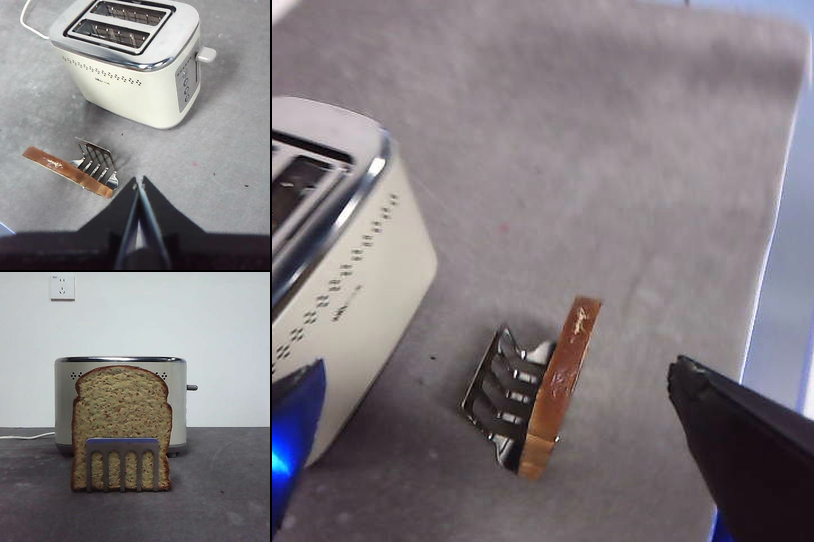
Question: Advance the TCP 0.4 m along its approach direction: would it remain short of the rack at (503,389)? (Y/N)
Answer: N

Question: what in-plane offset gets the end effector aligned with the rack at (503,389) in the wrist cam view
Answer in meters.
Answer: Just 0.002 m right and 0.170 m down.

